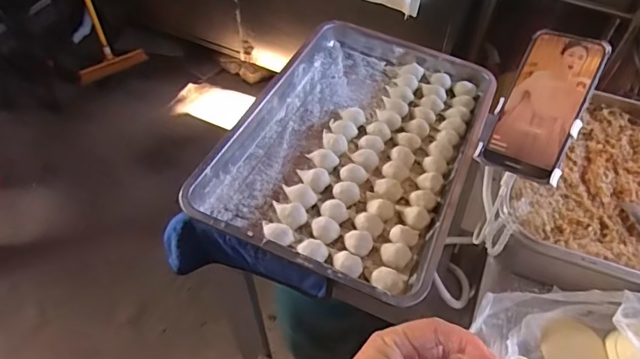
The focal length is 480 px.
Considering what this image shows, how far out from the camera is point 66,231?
58.57 inches

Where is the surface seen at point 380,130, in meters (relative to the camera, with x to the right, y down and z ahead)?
(0.098, -0.079, 0.753)

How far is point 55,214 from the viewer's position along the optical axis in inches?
59.94

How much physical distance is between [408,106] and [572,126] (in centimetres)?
37.8

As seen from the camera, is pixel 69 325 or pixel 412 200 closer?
pixel 412 200

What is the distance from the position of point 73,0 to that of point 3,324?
54.36 inches

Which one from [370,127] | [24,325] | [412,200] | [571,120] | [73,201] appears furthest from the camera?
[73,201]

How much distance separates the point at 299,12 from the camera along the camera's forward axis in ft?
5.410

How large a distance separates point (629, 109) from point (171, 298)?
1.209 metres

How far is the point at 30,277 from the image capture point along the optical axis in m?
1.372

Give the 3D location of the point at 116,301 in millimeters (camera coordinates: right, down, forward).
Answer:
(-566, 340, 1388)

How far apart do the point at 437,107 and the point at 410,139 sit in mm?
106

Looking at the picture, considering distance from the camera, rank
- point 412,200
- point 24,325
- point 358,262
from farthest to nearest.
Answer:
point 24,325 → point 412,200 → point 358,262

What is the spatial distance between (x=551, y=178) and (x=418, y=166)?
289 mm

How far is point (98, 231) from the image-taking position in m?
1.511

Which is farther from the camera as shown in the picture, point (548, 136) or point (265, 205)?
point (265, 205)

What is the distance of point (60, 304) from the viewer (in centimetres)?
134.7

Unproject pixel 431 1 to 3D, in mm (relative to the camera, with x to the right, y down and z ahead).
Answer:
(326, -518, 1342)

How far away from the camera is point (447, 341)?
313mm

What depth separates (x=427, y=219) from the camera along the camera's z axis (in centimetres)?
66.1

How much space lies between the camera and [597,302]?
537mm

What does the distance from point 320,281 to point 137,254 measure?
1.010 meters

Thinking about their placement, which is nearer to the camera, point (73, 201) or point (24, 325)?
point (24, 325)
